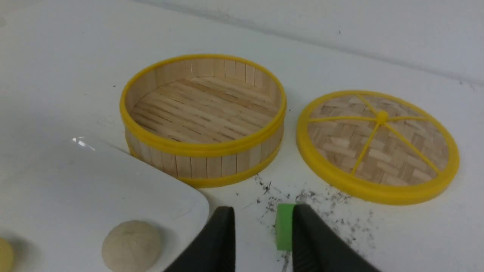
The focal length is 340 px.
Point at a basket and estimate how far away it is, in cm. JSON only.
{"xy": [202, 104], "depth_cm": 50.8}
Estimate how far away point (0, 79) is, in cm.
59.4
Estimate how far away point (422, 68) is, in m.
0.663
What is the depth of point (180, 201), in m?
0.388
